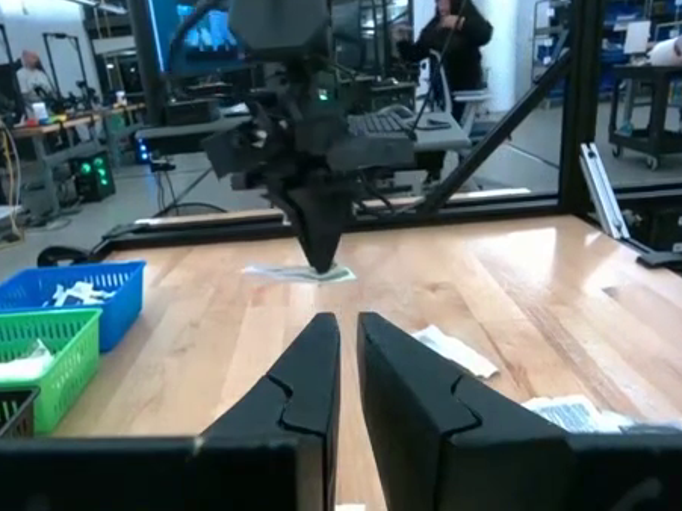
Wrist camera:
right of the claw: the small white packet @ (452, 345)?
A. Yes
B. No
A.
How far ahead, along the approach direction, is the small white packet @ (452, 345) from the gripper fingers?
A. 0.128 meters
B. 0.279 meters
B.
